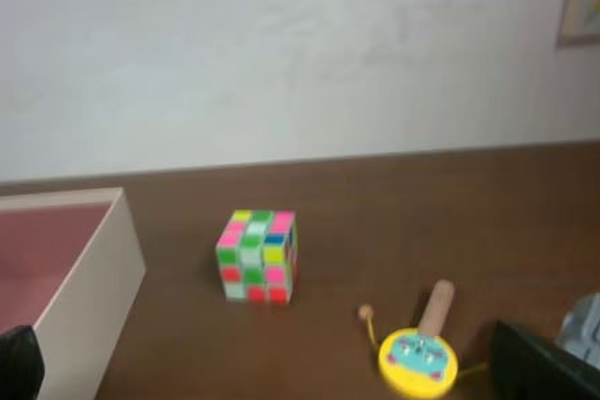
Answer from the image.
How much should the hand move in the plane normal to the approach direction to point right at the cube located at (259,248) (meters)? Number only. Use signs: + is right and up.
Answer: 0.003, -0.120
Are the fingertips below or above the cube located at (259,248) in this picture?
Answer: below
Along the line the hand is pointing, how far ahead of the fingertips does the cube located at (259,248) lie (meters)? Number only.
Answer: 0.231
